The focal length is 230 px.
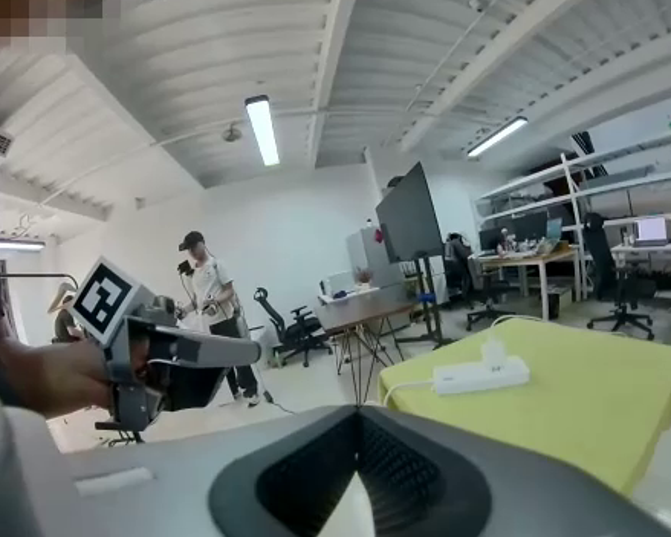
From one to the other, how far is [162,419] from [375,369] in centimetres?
230.6

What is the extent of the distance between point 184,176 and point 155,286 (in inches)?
64.13

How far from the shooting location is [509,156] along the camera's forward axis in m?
3.29

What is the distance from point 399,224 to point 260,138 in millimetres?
1584

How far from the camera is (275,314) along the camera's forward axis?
283.2 cm

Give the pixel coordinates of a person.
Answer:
[205,292]

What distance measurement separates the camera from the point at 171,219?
3127 mm

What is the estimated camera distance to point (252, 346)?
0.722ft

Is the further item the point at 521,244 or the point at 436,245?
the point at 521,244

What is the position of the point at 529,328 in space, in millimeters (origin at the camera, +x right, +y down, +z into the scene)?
(660, 193, 610)

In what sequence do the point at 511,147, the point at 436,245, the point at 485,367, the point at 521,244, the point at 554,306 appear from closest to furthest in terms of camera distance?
the point at 485,367, the point at 436,245, the point at 554,306, the point at 521,244, the point at 511,147

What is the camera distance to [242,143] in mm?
2680

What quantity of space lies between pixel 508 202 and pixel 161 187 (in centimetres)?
602.4

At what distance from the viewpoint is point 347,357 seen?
2622 millimetres

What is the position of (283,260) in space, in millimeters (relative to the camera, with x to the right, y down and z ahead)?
(-749, -115, 3322)

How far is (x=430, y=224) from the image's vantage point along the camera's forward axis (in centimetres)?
158.7

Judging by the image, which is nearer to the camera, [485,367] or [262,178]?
[485,367]

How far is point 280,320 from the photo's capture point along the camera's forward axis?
2853mm
